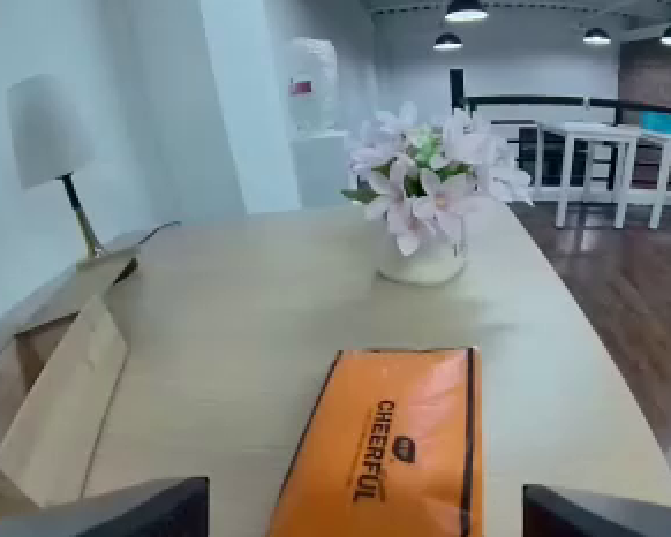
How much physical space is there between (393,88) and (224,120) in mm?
4905

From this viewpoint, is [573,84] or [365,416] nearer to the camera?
[365,416]

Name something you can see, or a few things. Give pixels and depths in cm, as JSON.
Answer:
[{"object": "wooden container", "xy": [74, 404], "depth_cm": 24.1}, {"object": "orange tissue pack", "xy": [372, 505], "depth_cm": 10.7}]

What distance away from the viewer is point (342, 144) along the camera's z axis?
66.20 inches

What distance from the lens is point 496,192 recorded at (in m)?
0.321

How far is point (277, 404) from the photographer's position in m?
0.269

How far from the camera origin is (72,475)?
0.203 metres

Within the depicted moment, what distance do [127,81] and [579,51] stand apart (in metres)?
5.574

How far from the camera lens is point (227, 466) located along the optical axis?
8.66 inches

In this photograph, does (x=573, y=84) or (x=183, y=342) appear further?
(x=573, y=84)

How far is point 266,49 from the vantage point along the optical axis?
1.361 m

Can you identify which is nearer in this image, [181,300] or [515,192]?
[515,192]

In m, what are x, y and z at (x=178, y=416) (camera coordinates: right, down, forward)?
(-0.138, 0.124, 0.273)

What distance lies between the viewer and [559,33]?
3.892 meters

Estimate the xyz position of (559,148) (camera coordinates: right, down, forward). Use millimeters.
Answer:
(1984, -1143, 2759)

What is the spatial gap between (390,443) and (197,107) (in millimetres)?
1198

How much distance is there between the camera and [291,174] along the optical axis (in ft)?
5.319

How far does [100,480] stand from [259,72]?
144.2 centimetres
